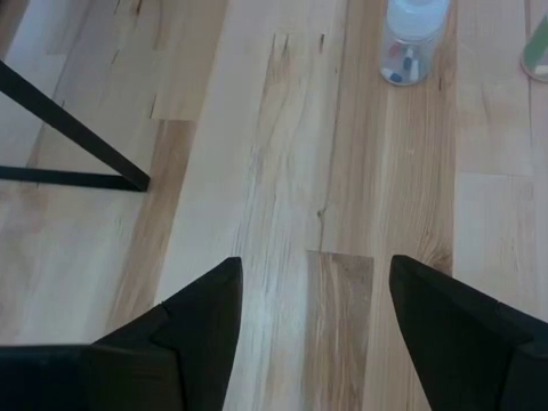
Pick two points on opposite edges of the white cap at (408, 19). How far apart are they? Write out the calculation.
Real size ≈ 3.2 cm
Edges: (386, 19), (444, 19)
Size in pixels = 444 - 386 = 58 px
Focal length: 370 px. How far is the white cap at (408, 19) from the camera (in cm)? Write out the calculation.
Distance = focal length × real size / size in pixels = 370 × 3.2 / 58 = 20.4 cm
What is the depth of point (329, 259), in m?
0.226
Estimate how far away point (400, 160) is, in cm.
23.8
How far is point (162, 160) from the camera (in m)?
0.267
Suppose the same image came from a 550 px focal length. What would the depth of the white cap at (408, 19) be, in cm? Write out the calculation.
Distance = focal length × real size / size in pixels = 550 × 3.2 / 58 = 30.3 cm
